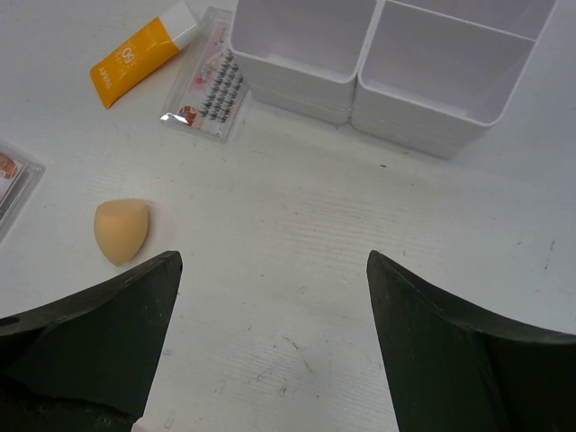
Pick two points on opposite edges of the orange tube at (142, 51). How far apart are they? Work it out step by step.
Real size ≈ 3.5 cm
Edges: (131, 36), (156, 69)
Size in the image = √((156 - 131)² + (69 - 36)²) = 41 px
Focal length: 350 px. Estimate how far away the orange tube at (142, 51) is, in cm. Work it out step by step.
Depth = focal length · real size / size in the image = 350 · 3.5 / 41 = 29.9 cm
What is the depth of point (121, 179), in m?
0.317
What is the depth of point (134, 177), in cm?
31.6
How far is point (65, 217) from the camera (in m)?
0.317
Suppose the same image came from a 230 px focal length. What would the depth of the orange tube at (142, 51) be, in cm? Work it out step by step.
Depth = focal length · real size / size in the image = 230 · 3.5 / 41 = 19.6 cm
